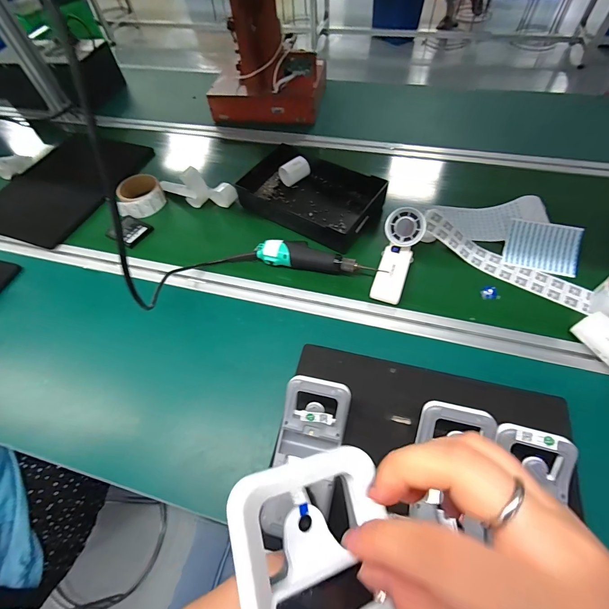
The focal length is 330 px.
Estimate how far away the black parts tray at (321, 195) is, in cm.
65.7
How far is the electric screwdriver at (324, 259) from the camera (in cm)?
56.4
